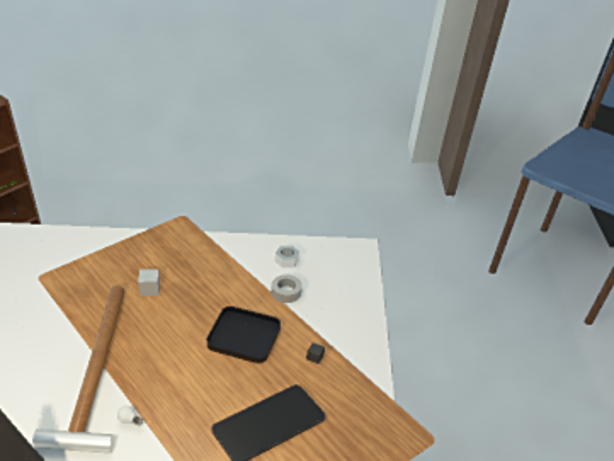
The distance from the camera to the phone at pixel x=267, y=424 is 90.6 cm.
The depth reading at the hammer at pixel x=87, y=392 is 90.2 cm.
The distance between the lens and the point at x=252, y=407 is 92.7 cm.
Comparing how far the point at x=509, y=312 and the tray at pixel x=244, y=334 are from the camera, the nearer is the tray at pixel x=244, y=334.
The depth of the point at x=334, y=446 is 89.6 cm.
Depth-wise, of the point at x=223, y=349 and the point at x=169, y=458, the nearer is the point at x=169, y=458.
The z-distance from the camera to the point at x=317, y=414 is 92.8 cm.
